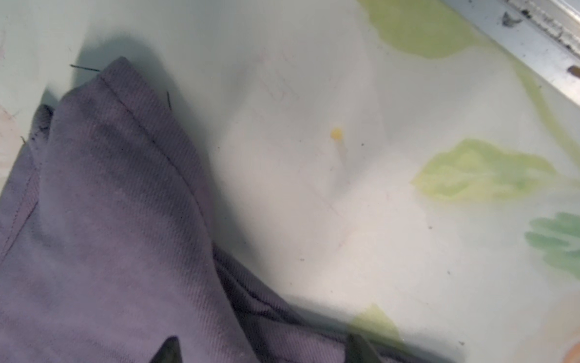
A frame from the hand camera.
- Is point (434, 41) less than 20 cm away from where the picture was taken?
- yes
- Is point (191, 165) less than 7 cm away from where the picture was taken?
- no
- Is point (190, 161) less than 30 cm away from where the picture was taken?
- yes
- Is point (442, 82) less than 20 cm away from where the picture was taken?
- yes
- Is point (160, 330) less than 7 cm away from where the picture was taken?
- no
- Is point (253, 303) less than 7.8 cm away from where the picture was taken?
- no
